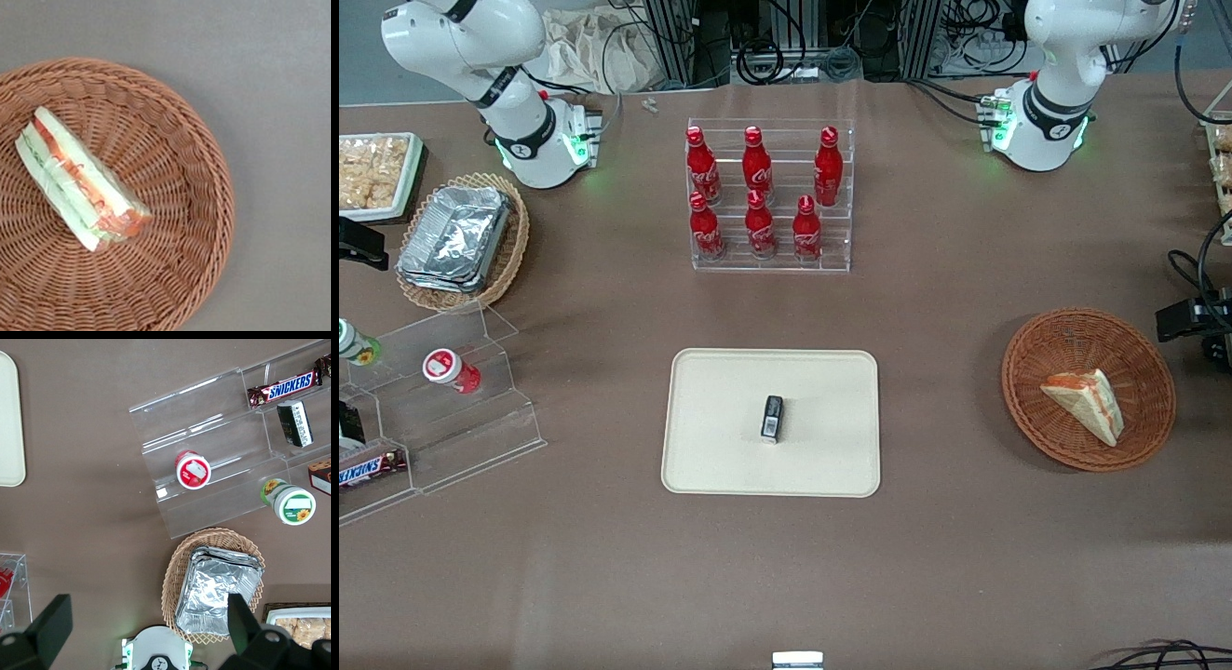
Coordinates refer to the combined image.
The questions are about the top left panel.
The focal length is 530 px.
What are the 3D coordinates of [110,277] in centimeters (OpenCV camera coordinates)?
(-5.8, 11.7, 54.3)

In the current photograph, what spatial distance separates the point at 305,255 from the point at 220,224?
13.0cm

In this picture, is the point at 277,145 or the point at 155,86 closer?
the point at 155,86

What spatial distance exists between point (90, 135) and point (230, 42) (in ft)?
0.537

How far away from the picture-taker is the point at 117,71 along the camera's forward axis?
0.464m

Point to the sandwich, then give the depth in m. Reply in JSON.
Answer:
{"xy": [80, 178], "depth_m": 0.429}

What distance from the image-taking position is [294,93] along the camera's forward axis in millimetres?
537

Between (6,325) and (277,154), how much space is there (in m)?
0.323

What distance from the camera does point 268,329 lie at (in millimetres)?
584

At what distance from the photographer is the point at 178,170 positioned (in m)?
0.528

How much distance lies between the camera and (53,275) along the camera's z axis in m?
0.537

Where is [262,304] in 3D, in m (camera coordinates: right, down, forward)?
(0.106, 0.153, 0.578)

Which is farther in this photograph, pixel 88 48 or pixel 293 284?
pixel 293 284

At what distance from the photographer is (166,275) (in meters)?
0.541

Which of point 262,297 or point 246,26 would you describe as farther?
point 262,297

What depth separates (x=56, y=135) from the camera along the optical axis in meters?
0.460

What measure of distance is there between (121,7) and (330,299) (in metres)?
0.381

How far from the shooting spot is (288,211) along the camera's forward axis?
56.0cm
